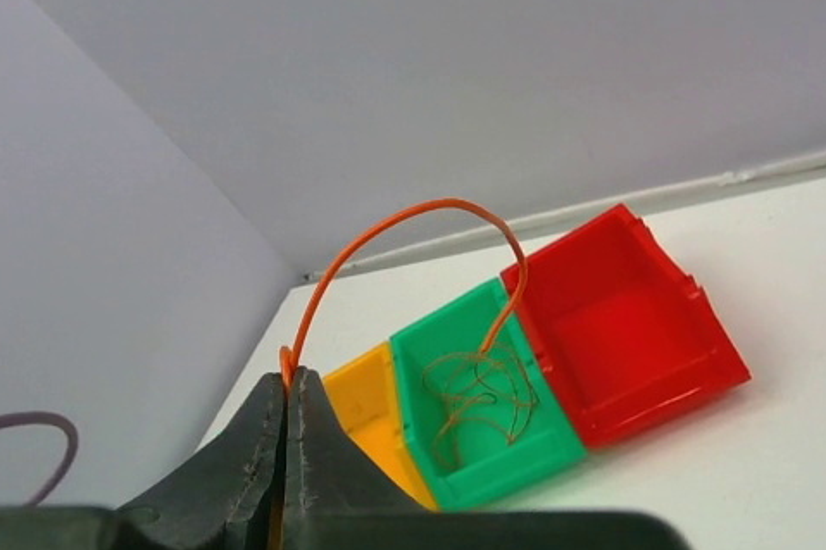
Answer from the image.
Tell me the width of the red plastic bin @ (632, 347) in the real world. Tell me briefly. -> 121 mm wide.
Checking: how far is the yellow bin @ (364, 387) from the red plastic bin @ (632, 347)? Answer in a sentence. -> I get 248 mm.
